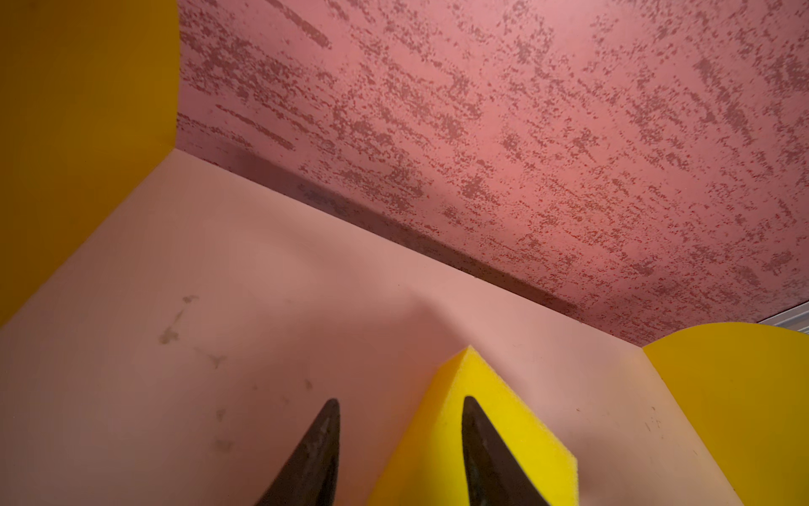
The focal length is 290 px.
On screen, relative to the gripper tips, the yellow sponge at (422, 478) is lower.
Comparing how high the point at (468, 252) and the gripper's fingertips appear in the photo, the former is higher.
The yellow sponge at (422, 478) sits 23 millimetres from the gripper's fingertips.
